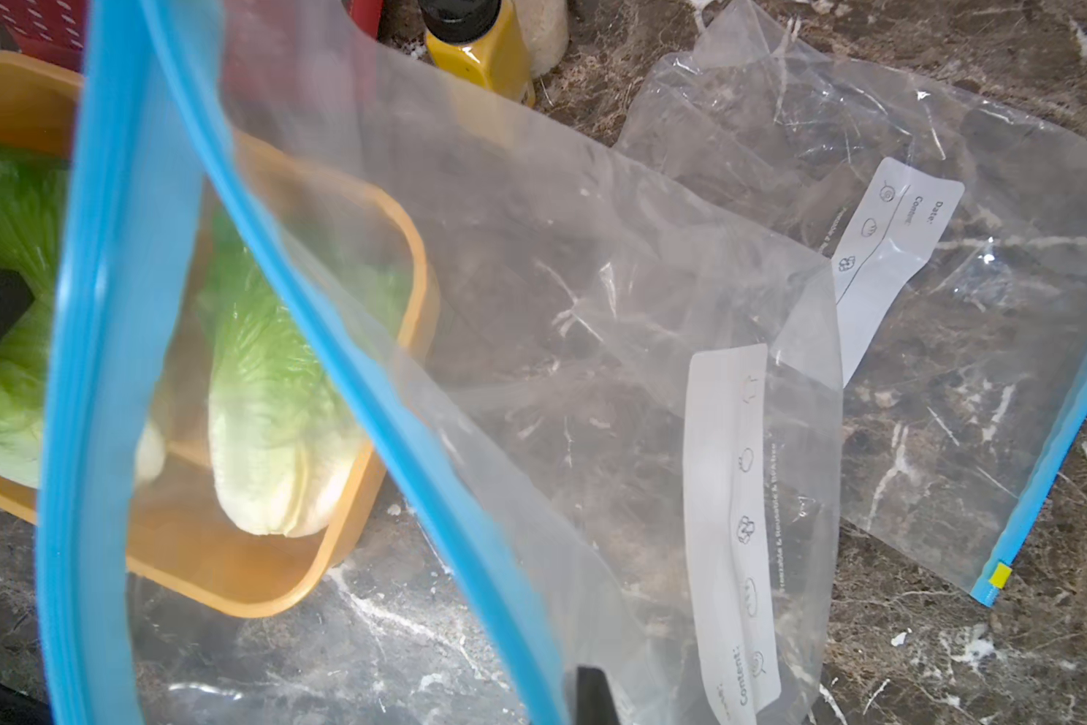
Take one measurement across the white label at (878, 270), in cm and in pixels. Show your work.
Actual span: about 4.9 cm
Edges: (836, 248), (904, 284)
Apparent span = sqrt((904 - 836)^2 + (284 - 248)^2) = 77 px
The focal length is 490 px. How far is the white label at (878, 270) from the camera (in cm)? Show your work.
Depth = focal length * actual span / apparent span = 490 * 4.9 / 77 = 31.2 cm
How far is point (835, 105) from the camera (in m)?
0.335
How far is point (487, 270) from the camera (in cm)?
35.2
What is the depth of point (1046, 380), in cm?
31.7
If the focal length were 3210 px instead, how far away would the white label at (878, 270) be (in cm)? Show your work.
Depth = focal length * actual span / apparent span = 3210 * 4.9 / 77 = 204.3 cm
